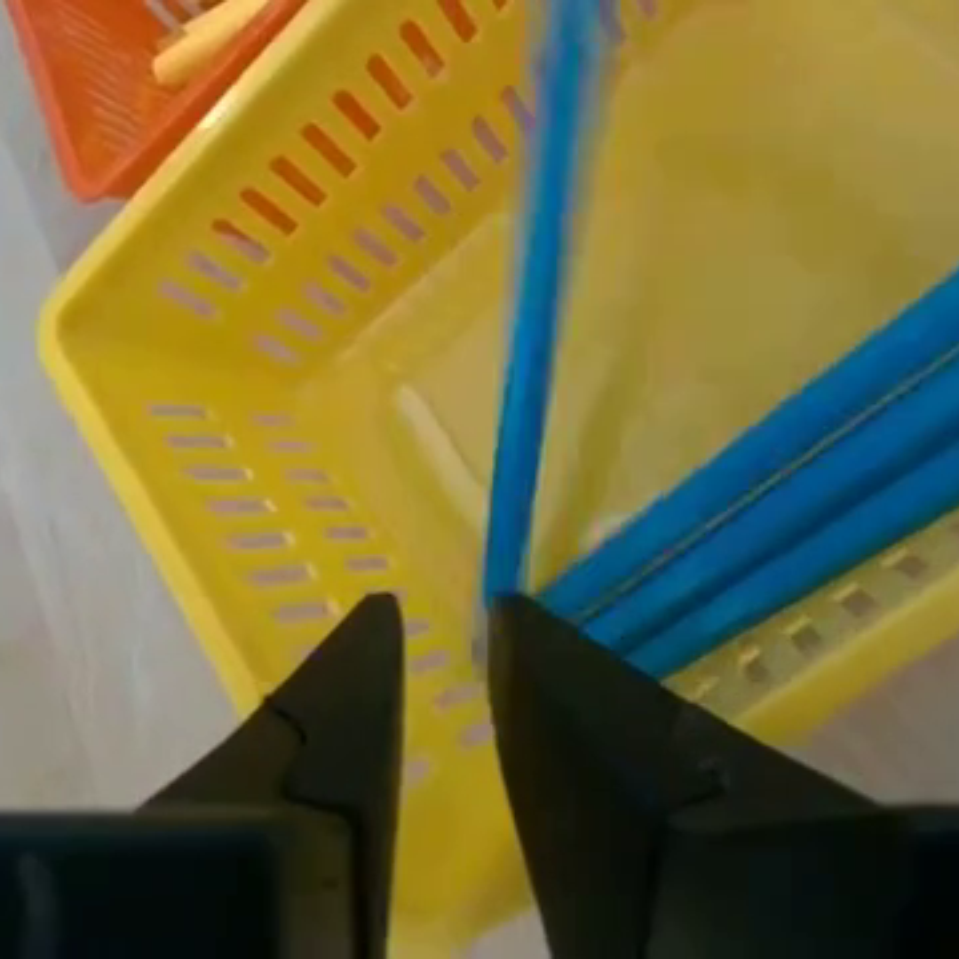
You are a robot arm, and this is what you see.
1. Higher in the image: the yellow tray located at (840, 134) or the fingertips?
The yellow tray located at (840, 134)
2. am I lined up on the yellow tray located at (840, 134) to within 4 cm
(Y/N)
N
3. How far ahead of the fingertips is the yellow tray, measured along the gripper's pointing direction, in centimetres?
Around 6.9 cm
